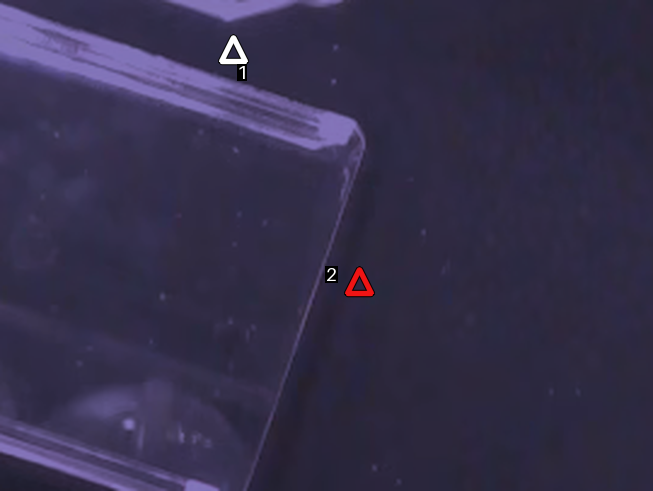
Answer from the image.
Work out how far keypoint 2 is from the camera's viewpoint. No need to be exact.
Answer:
Approx. 33 cm.
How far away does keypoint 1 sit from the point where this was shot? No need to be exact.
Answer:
Approx. 35 cm.
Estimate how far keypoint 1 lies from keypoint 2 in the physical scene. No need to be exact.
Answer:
Approx. 6 cm.
